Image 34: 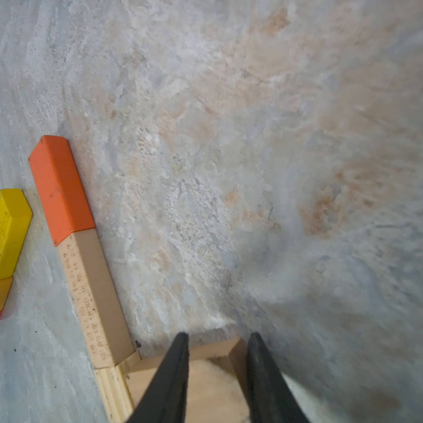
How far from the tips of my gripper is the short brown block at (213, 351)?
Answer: Approximately 0.8 centimetres.
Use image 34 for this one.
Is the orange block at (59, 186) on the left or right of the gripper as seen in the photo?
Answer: Left, as far as I can tell.
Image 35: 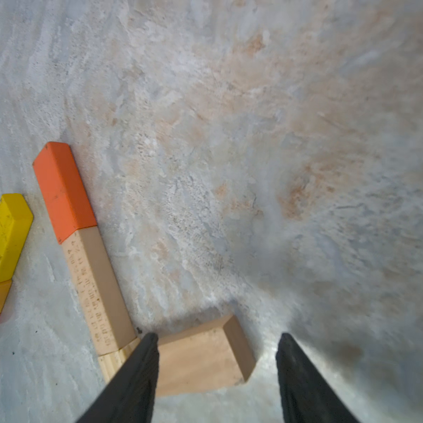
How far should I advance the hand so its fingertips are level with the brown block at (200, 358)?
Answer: Approx. 1.0 centimetres.
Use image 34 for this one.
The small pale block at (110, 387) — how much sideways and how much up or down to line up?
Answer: Correction is 6.3 centimetres left and 5.7 centimetres down.
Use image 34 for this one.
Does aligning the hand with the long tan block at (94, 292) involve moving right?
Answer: no
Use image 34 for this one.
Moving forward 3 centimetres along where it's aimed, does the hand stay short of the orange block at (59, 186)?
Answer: yes
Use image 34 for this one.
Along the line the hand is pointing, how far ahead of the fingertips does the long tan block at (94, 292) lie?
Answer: 4.0 centimetres from the fingertips.
